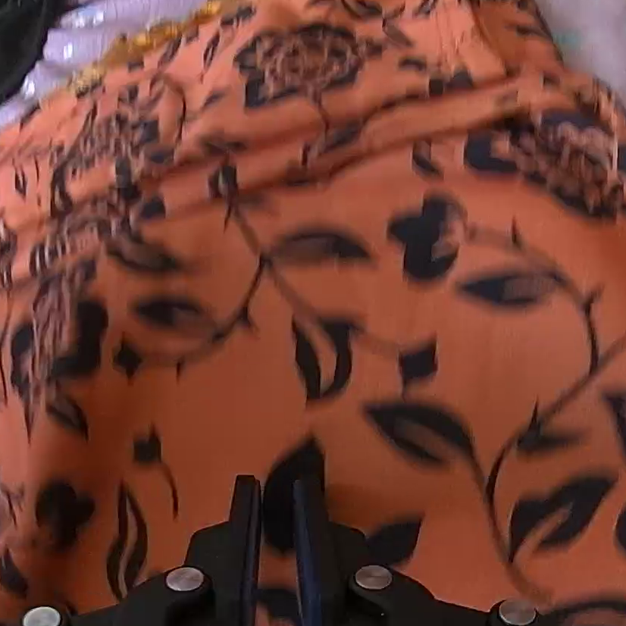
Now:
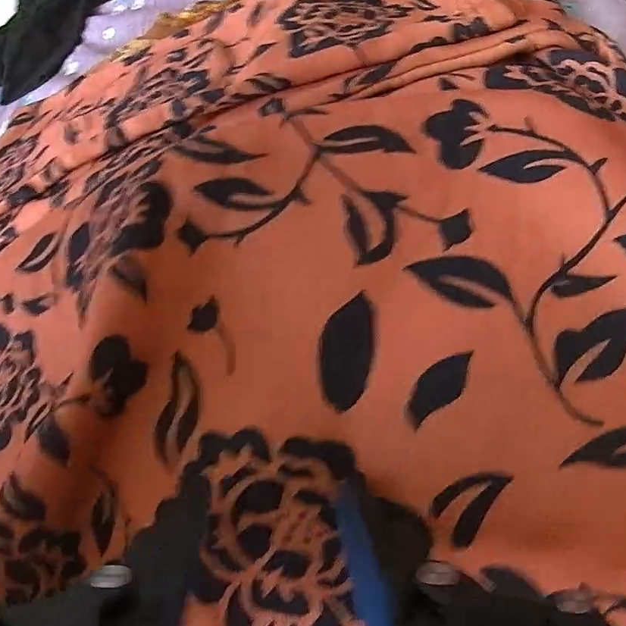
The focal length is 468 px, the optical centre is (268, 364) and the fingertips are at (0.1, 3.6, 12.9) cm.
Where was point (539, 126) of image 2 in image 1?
[525, 232]
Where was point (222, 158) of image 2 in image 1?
[159, 272]
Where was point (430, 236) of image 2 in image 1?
[389, 372]
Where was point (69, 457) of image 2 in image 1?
[27, 589]
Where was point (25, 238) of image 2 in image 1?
out of view
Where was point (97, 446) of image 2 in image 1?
[52, 577]
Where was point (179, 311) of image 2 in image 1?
[122, 443]
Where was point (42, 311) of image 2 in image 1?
out of view
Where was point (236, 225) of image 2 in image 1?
[177, 348]
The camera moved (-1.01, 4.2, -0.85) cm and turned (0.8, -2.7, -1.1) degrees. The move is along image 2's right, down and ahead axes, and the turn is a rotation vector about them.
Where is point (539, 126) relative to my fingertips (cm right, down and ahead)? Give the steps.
Same point in image 1: (525, 232)
Lens distortion: too large to triangulate
Depth: about 11.2 cm
Right of the camera: about 8.3 cm
Down from the camera: about -7.3 cm
From the fingertips = (right, down, depth) - fingertips = (8.3, -7.3, 11.2) - (0.1, 3.6, 12.9) = (8.2, -10.9, -1.7) cm
Would closing now pinch that exact spot? no
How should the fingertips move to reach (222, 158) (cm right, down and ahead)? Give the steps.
Same point in image 1: (159, 272)
Lens distortion: too large to triangulate
Depth: about 15.2 cm
Right of the camera: about -1.6 cm
Down from the camera: about -7.2 cm
From the fingertips = (right, down, depth) - fingertips = (-1.6, -7.2, 15.2) - (0.1, 3.6, 12.9) = (-1.7, -10.8, 2.3) cm
Would closing now pinch that exact spot? no
